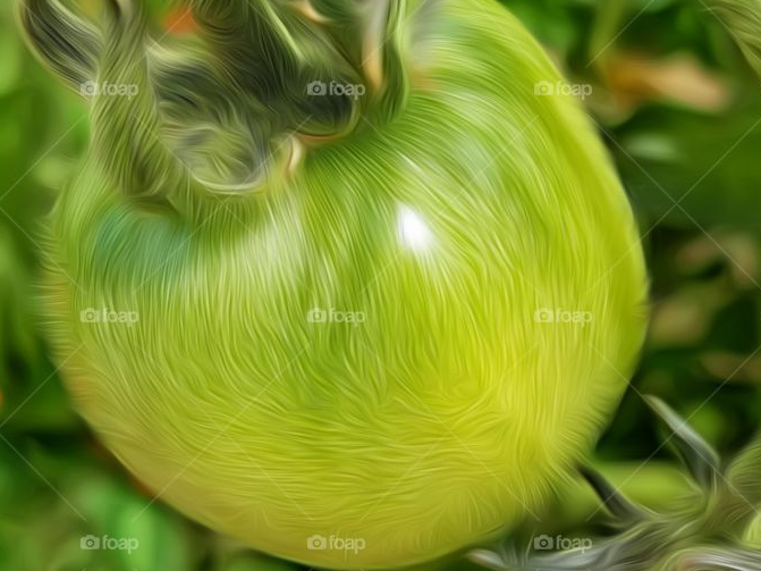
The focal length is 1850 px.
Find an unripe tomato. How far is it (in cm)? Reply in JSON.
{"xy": [368, 315], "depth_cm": 19.2}
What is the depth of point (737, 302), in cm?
21.7
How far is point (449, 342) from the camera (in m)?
0.192
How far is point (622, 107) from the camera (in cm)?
21.4
